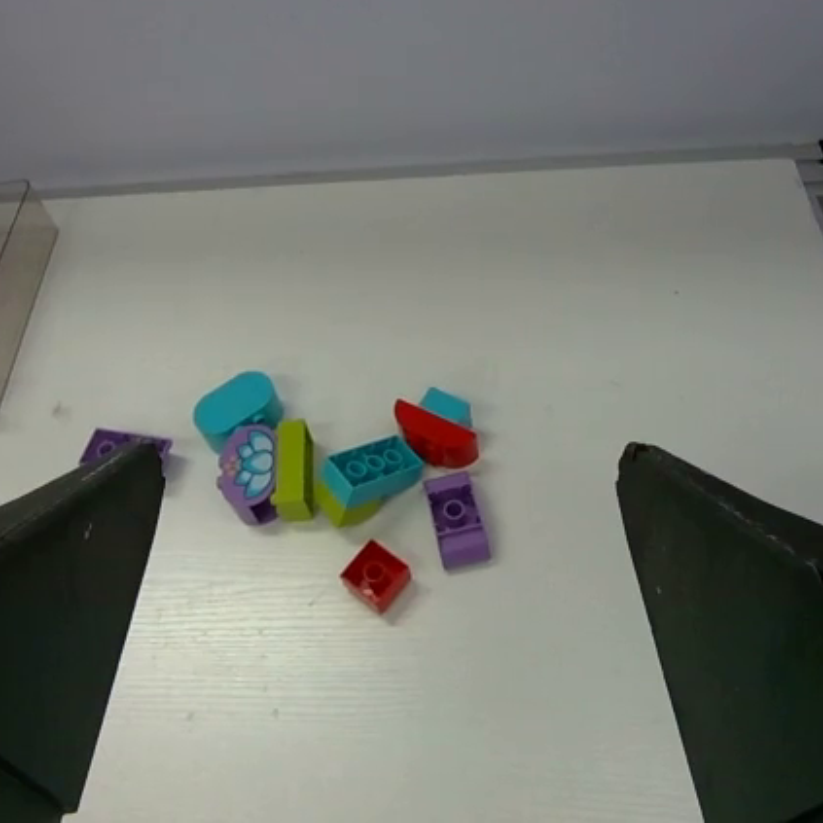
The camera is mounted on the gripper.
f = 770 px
How far should the jaws open to grab the small red plastic brick located at 376,574 in cm? A rough figure will do. Say it as you would aloud. four centimetres
How much distance lies between the lime green brick located at 294,467 and the small red plastic brick located at 376,574, point to point in cm? A rough figure will do. Say it as you would aloud. nine centimetres
What's the depth of the lime green brick located at 294,467 in this frame in cm? A rough figure will do. Say it as you would aloud. fifty-two centimetres
